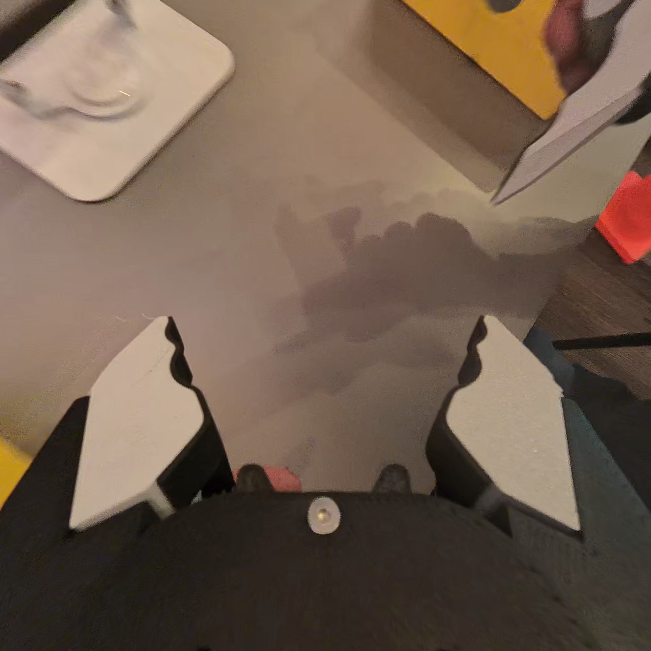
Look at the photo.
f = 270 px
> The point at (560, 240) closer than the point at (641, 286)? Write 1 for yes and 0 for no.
1
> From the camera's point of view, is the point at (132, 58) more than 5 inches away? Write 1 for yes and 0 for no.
1
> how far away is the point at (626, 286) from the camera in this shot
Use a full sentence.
From the lens, the point at (626, 286) is about 43.3 inches away.
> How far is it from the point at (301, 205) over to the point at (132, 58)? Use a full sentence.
In the real scene, the point at (301, 205) and the point at (132, 58) are separated by 9.0 inches, point to point.
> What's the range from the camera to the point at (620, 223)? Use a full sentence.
The point at (620, 223) lies at roughly 42.2 inches from the camera.
